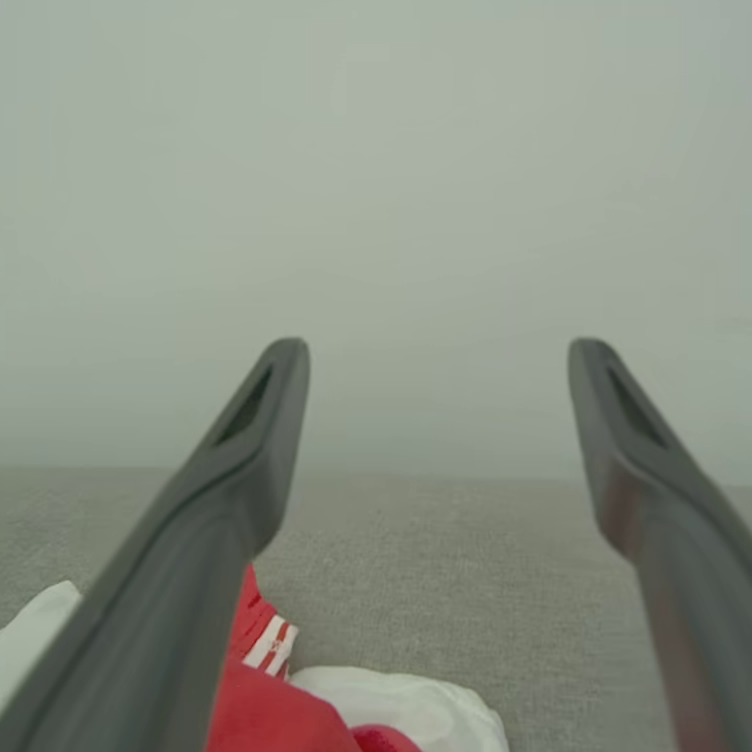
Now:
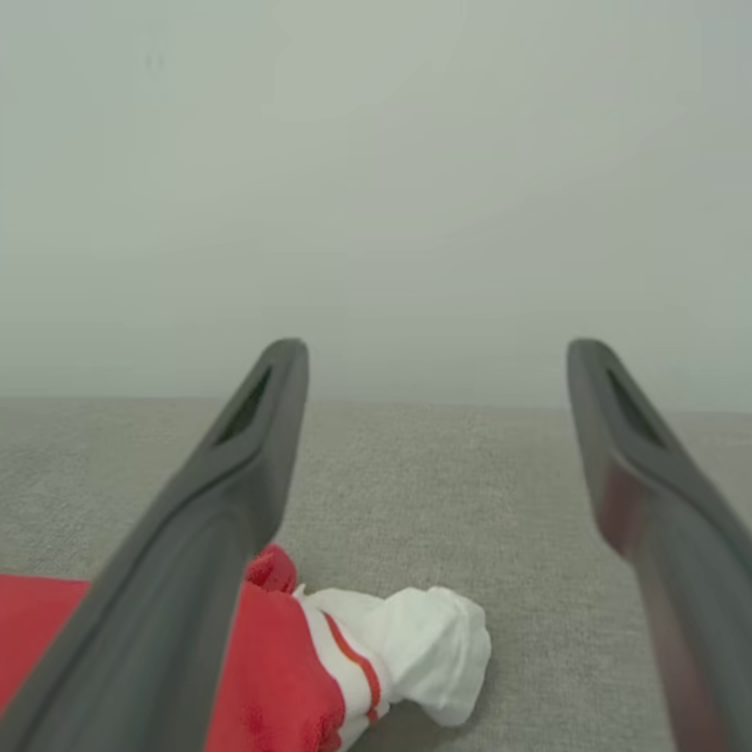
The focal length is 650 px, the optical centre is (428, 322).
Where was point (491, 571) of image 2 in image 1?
[466, 640]
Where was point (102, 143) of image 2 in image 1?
[104, 222]
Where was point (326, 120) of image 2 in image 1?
[317, 206]
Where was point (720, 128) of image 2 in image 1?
[680, 219]
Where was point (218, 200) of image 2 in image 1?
[212, 277]
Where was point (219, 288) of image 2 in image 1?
[210, 360]
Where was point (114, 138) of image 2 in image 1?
[116, 218]
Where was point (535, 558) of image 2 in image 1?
[507, 627]
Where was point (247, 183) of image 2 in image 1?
[241, 262]
